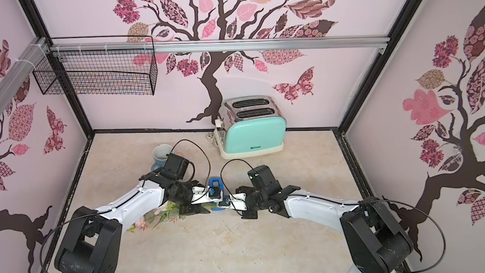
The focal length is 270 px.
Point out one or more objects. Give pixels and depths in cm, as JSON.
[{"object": "black wire basket", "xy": [56, 72], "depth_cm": 98.0}, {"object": "mint green toaster", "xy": [254, 126], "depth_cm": 101.0}]
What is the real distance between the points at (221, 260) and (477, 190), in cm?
70.6
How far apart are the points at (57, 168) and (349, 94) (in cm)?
124.3
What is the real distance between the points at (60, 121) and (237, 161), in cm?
72.7
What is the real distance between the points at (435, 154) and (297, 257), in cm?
51.0
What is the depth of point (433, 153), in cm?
79.1
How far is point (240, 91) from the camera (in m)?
1.137
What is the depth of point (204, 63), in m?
1.033
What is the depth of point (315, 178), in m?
1.070
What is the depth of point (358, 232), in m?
0.478
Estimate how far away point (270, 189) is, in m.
0.743
